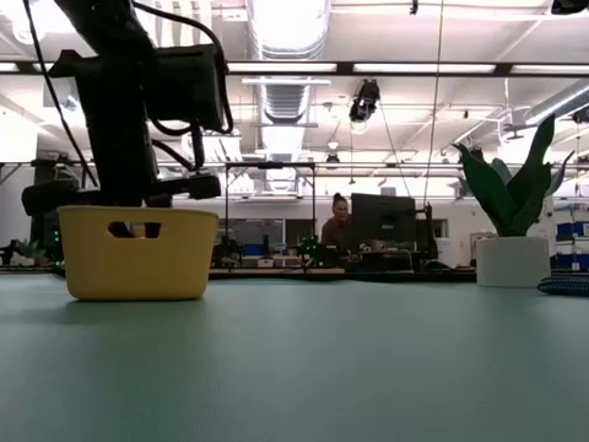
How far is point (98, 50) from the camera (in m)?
0.380
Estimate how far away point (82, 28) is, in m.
0.357
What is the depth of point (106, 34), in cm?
36.2
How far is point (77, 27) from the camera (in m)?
0.358
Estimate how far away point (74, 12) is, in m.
0.359
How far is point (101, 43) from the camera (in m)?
0.367
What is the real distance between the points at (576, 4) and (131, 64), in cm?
42.7
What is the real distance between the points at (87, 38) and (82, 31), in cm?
0.7
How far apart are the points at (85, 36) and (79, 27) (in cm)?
0.9
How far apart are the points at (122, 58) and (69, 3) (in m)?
0.060
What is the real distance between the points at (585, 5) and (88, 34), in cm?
44.8
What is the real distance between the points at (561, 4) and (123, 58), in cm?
42.7
